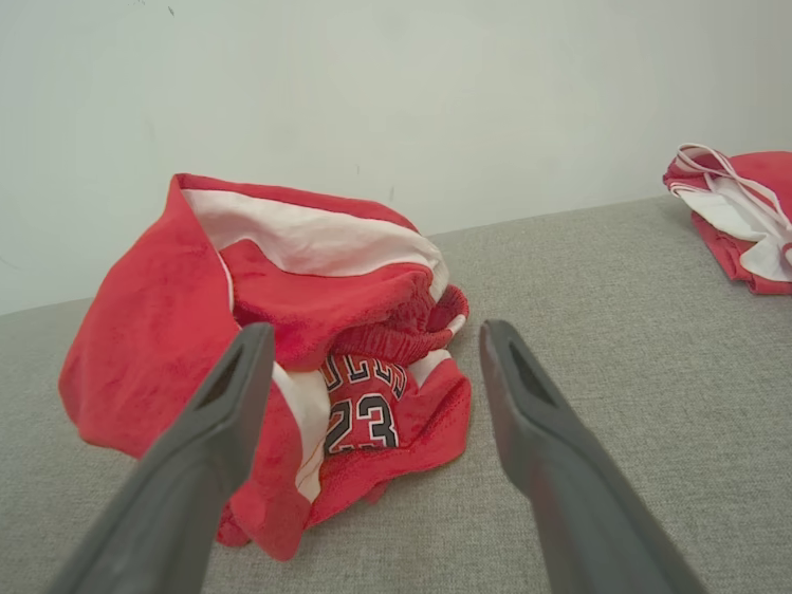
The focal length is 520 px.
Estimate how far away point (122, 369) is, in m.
0.18
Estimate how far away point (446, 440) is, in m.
0.22
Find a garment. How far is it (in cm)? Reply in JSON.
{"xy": [307, 261], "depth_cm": 22.8}
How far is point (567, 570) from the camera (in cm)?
6.8
